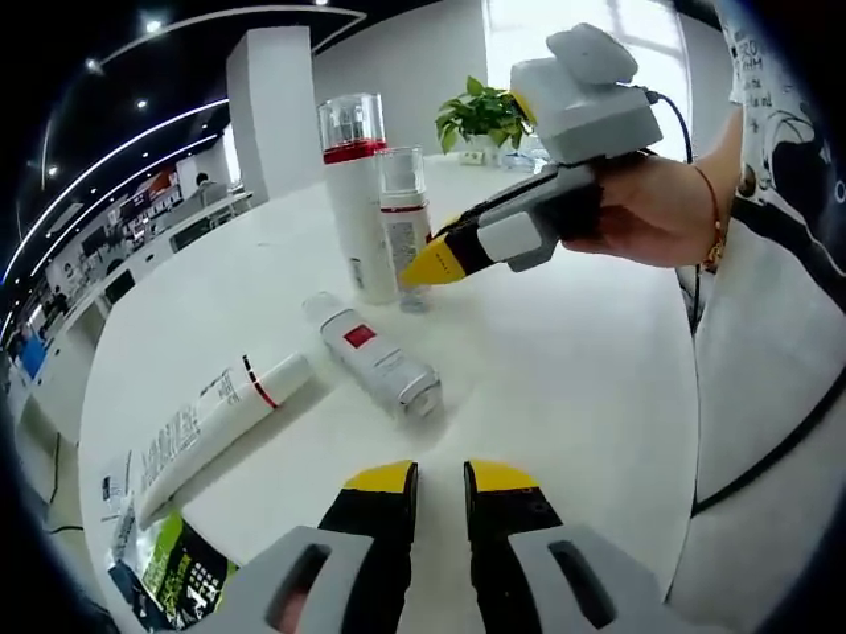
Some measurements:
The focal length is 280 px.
Input: If the long tube drifted to the left in the image and the small bottle at x=376, y=354 didn't move, would the two get closer horizontally?
Output: No
Input: If you guide a person sharing the camera's view toward the long tube by clock directions, with 12 straight ahead, is it closer to 9 o'clock or 3 o'clock?
Output: 9 o'clock
